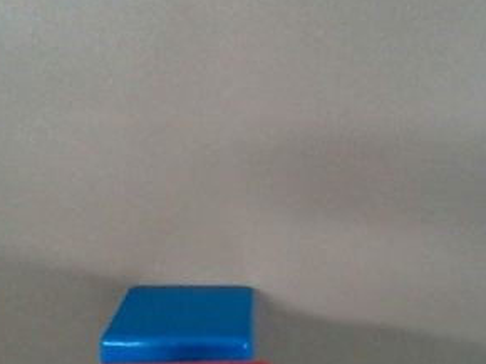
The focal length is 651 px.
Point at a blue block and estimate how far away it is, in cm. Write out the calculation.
Location: (178, 326)
Edge pixels: (107, 325), (253, 325)
Apparent size = 253 − 107 = 146 px
Physical size ≈ 5.0 cm
Depth = focal length × physical size ÷ apparent size = 651 × 5.0 ÷ 146 = 22.3 cm
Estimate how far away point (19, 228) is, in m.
0.254
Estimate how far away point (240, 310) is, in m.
0.233
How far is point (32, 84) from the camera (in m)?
0.240
